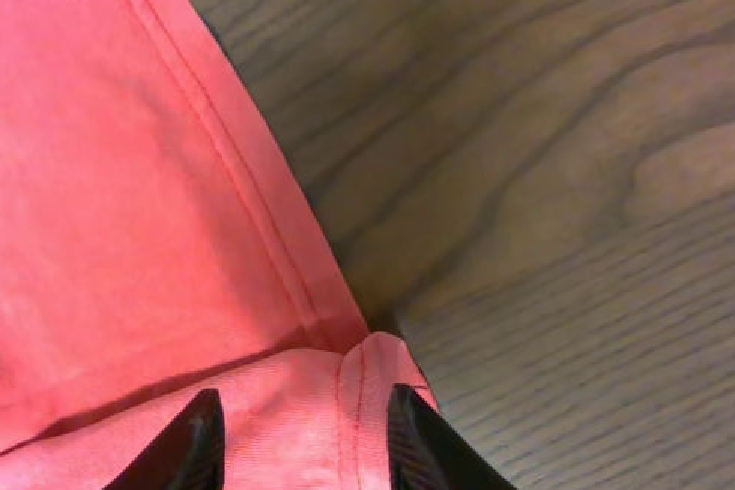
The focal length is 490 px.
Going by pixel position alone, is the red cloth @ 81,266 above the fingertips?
Yes.

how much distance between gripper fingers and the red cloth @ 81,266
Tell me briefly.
Roughly 101 mm.

